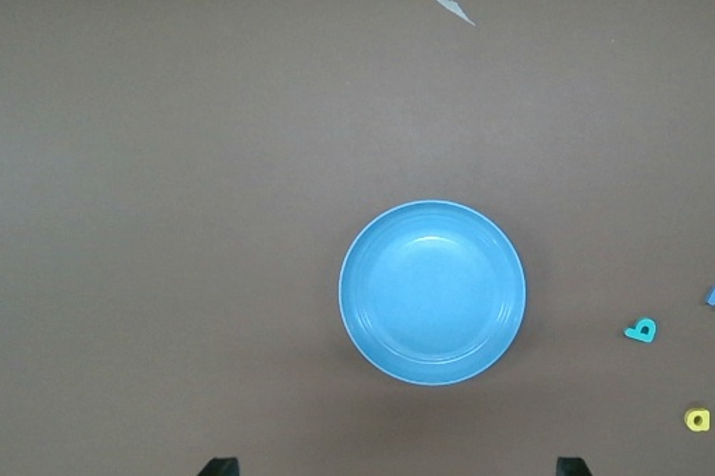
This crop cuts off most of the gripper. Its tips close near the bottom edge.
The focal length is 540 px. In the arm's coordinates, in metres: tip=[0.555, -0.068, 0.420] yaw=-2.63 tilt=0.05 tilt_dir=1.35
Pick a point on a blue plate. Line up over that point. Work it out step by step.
Blue plate: pixel (433, 288)
Going straight down, the gripper lands at: (435, 277)
Error right in the image ~ -0.002 m
Error up in the image ~ -0.012 m
Image right, in the arm's axes = (cos(yaw), sin(yaw)) = (cos(-2.63), sin(-2.63)) = (-0.872, -0.490)
Image up, in the arm's axes = (-sin(yaw), cos(yaw)) = (0.490, -0.872)
Move = error right * image right + error up * image up = -0.002 * (-0.872, -0.490) + (-0.012) * (0.490, -0.872) = (-0.004, 0.011) m
New position = tip + move = (0.555, -0.068) + (-0.004, 0.011) = (0.551, -0.057) m
Length of the move = sqrt((-0.004)**2 + 0.011**2) = 0.012 m
Lined up to begin with (within 0.02 m)? 0.012 < 0.02, so yes
